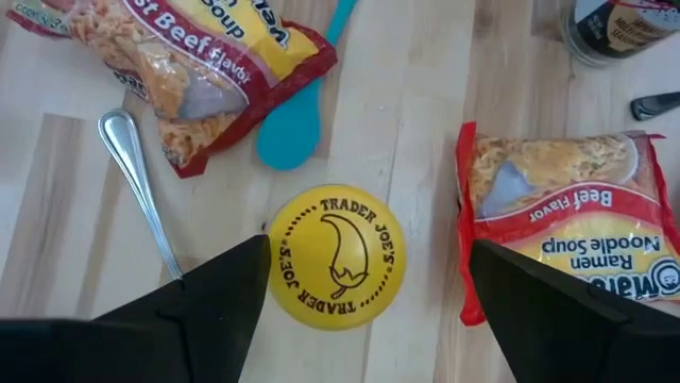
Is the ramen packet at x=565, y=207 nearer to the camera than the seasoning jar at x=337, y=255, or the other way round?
the seasoning jar
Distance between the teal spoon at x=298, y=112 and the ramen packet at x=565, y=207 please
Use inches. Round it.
7 inches
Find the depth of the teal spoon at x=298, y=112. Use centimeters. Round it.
22 centimeters
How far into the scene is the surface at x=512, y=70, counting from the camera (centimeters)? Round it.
24 centimeters
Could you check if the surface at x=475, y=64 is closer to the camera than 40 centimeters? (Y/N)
Y
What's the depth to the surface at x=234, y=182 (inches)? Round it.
9 inches
